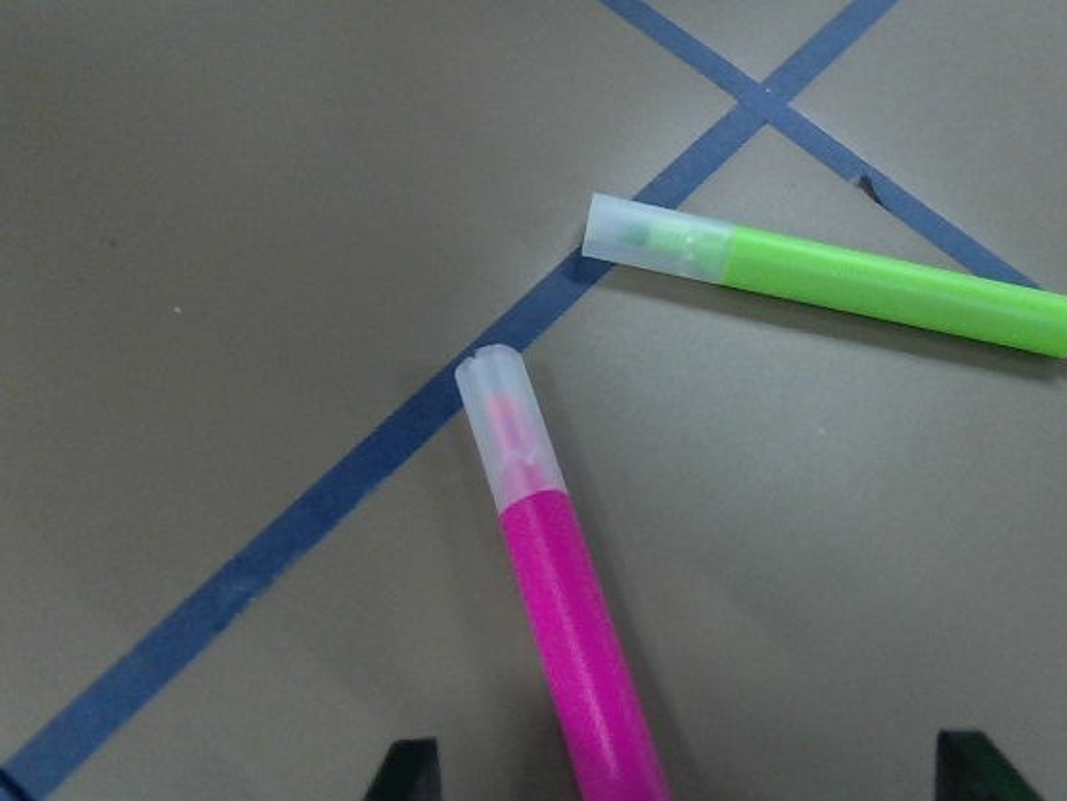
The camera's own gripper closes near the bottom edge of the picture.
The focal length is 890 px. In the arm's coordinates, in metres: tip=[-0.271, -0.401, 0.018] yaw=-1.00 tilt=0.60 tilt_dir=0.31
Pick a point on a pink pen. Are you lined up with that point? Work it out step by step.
Pink pen: pixel (585, 696)
Going straight down, the gripper lands at: (671, 771)
Gap right in the picture ~ -0.017 m
Gap up in the picture ~ 0.012 m
Picture right, in the arm's axes = (cos(yaw), sin(yaw)) = (cos(-1.00), sin(-1.00)) = (0.540, -0.841)
Picture up, in the arm's axes = (-sin(yaw), cos(yaw)) = (0.841, 0.540)
Move = gap right * picture right + gap up * picture up = -0.017 * (0.540, -0.841) + 0.012 * (0.841, 0.540) = (0.001, 0.021) m
Target = tip + move = (-0.271, -0.401) + (0.001, 0.021) = (-0.270, -0.380) m
Length of the move = sqrt(0.001**2 + 0.021**2) = 0.021 m
Lined up (within 0.02 m)? 0.021 >= 0.02, so no
